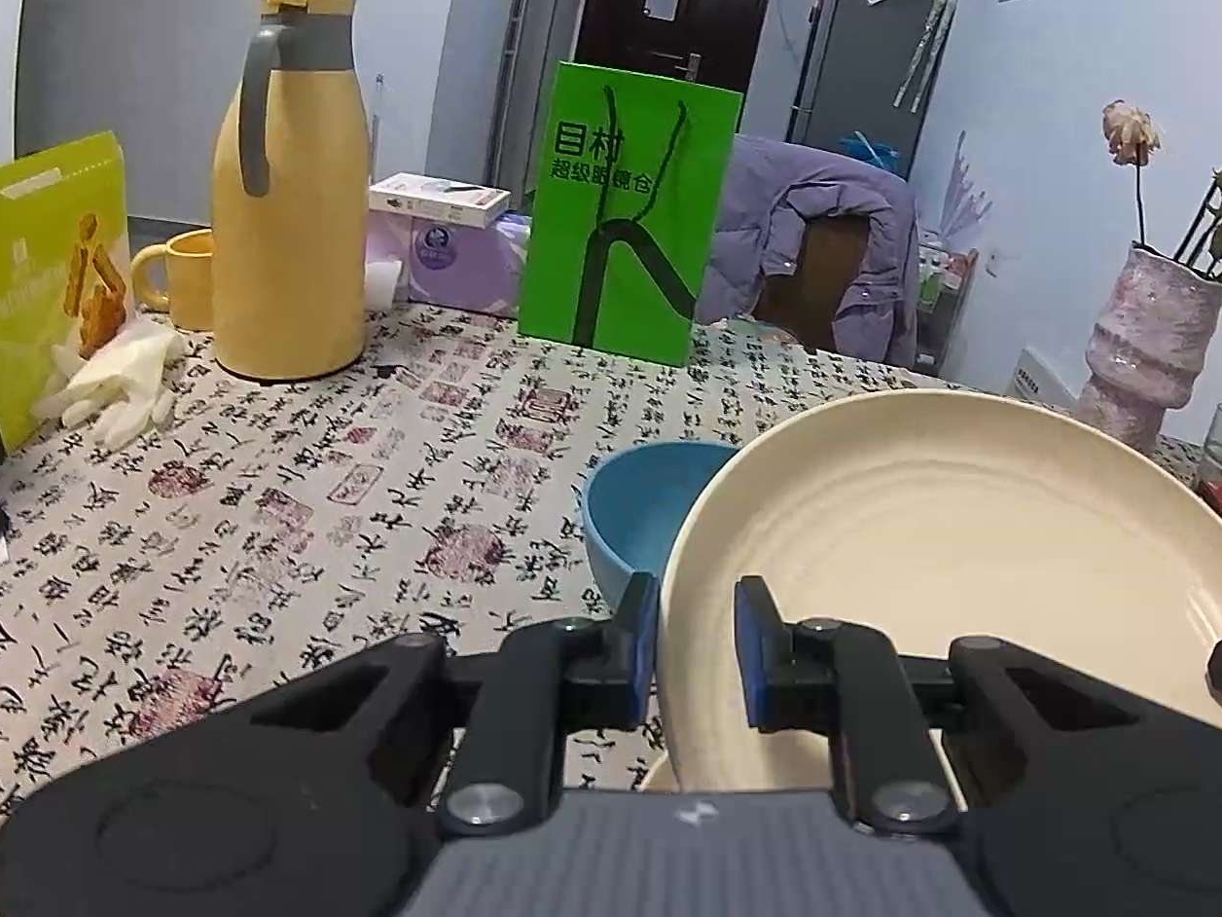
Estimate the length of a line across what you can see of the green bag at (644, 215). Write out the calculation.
Actual span ≈ 17.0 cm
Edges: (536, 193), (712, 230)
Span in the image = √((712 - 536)² + (230 - 193)²) = 180 px
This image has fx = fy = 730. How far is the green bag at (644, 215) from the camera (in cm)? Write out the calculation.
Distance = focal length · actual span / span in the image = 730 · 17.0 / 180 = 68.9 cm
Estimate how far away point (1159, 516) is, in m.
0.205
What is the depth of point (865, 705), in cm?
7.8
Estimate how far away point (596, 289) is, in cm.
68.7
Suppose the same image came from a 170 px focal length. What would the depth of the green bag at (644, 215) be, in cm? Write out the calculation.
Distance = focal length · actual span / span in the image = 170 · 17.0 / 180 = 16.1 cm
